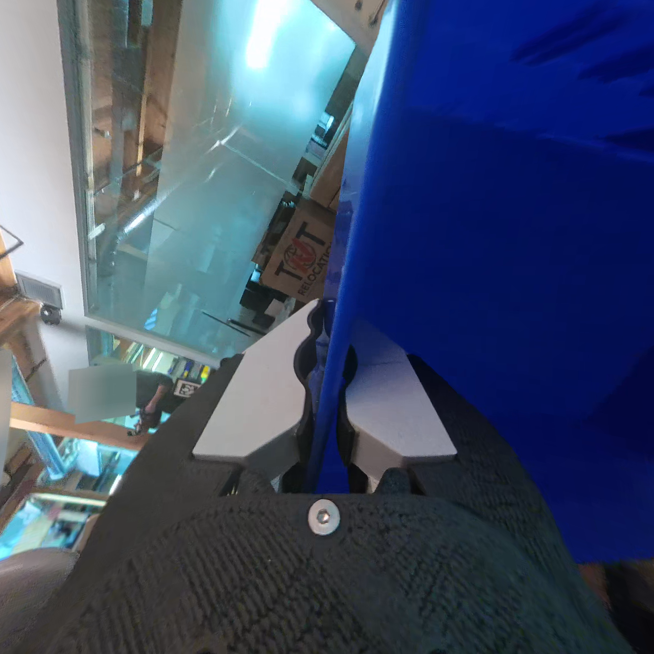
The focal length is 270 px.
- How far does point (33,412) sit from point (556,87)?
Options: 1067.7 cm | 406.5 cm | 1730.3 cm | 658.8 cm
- 406.5 cm
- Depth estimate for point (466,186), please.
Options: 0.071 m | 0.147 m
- 0.147 m
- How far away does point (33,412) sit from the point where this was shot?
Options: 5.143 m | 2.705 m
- 2.705 m
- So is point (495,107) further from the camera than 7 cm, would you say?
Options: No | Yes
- Yes
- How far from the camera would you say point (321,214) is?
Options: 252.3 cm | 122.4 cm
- 252.3 cm
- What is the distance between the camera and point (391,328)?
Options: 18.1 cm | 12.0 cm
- 18.1 cm
